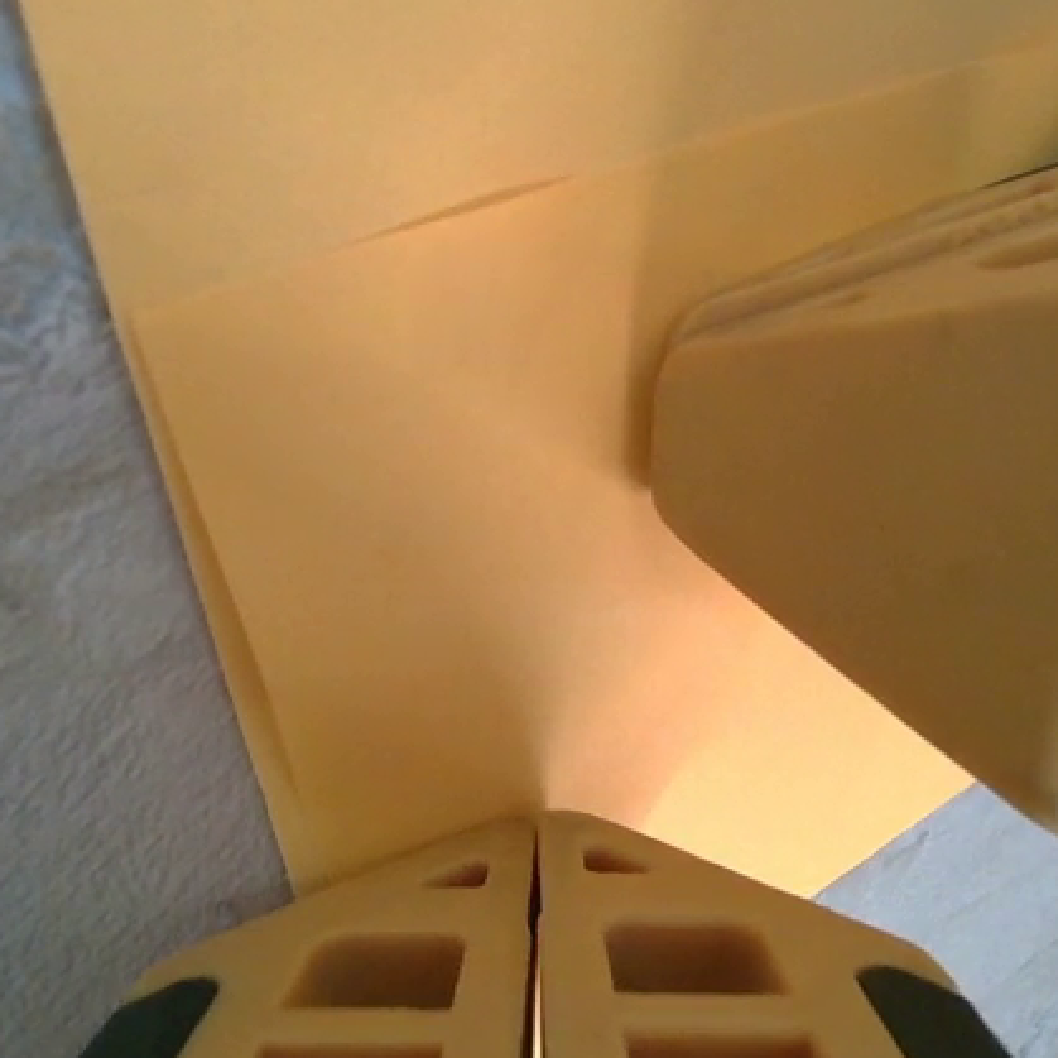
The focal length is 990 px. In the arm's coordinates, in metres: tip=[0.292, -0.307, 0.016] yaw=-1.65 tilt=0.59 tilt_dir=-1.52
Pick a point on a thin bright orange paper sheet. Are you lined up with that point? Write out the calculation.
Thin bright orange paper sheet: at (415, 162)
Where the gripper would land: (527, 856)
Gap right in the picture ~ -0.010 m
Gap up in the picture ~ 0.063 m
Picture right, in the arm's axes = (cos(yaw), sin(yaw)) = (cos(-1.65), sin(-1.65)) = (-0.079, -0.997)
Picture up, in the arm's axes = (-sin(yaw), cos(yaw)) = (0.997, -0.079)
Move = gap right * picture right + gap up * picture up = -0.010 * (-0.079, -0.997) + 0.063 * (0.997, -0.079) = (0.064, 0.005) m
Target = tip + move = (0.292, -0.307) + (0.064, 0.005) = (0.356, -0.302) m
Distance to move = sqrt(0.064**2 + 0.005**2) = 0.064 m
Lined up (within 0.02 m)? 0.064 >= 0.02, so no
